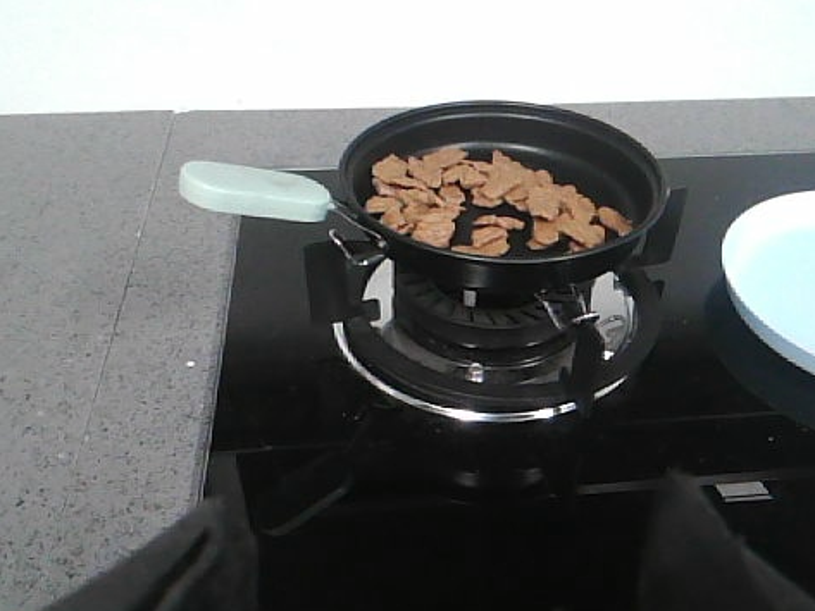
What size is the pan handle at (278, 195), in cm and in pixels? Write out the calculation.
Actual span ≈ 6.4 cm
Edges: (180, 181), (334, 203)
Span in pixels = √((334 − 180)² + (203 − 181)²) = 156 px
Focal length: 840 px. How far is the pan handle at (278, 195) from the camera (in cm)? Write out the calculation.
Depth = focal length × actual span ÷ span in pixels = 840 × 6.4 ÷ 156 = 34.5 cm
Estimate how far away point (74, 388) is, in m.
0.431
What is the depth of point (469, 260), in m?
0.364
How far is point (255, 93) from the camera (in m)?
0.653
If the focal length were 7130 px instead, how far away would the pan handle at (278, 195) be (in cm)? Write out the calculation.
Depth = focal length × actual span ÷ span in pixels = 7130 × 6.4 ÷ 156 = 292.5 cm
